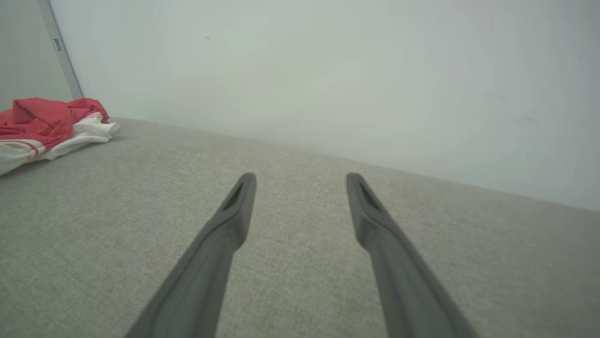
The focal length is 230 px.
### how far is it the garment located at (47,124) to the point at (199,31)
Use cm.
approximately 36.8 centimeters

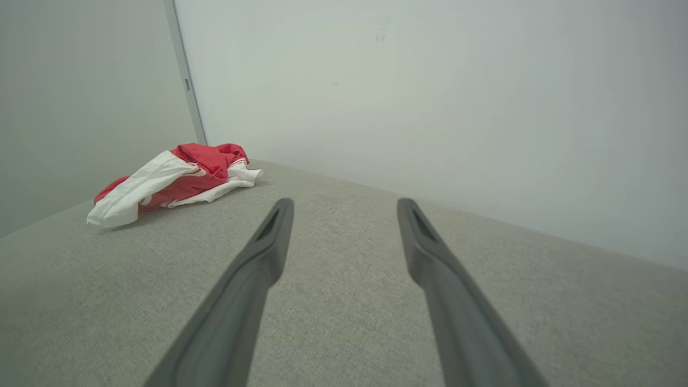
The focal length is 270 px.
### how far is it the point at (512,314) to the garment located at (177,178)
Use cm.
approximately 44.3 centimeters

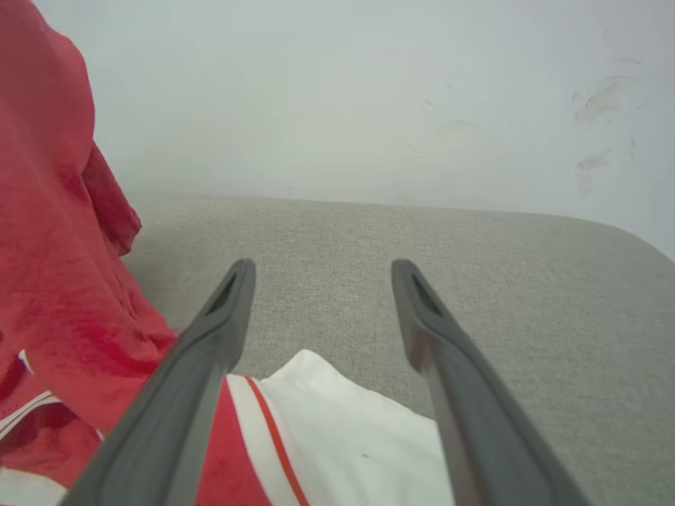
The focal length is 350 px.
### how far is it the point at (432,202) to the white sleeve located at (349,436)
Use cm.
approximately 49.0 centimeters

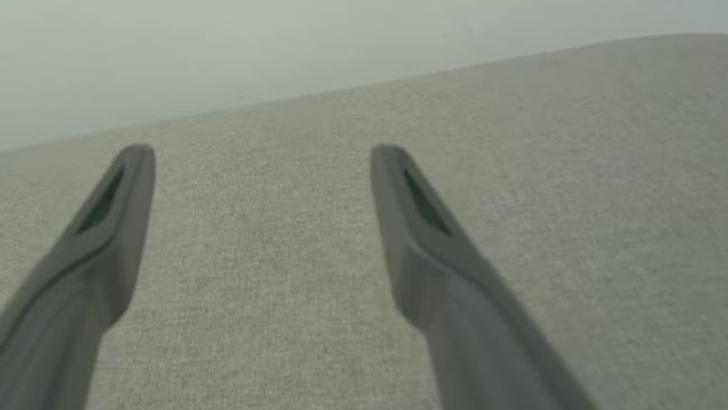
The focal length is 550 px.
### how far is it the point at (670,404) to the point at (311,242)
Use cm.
approximately 16.9 centimeters

